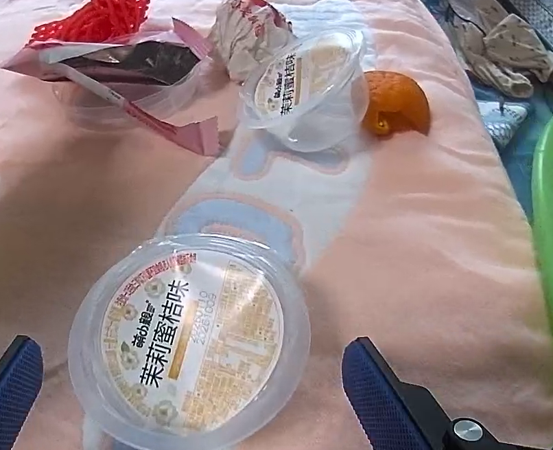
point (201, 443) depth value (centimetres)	10.7
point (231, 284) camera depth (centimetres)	12.5
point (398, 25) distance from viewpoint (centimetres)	30.4
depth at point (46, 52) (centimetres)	17.7
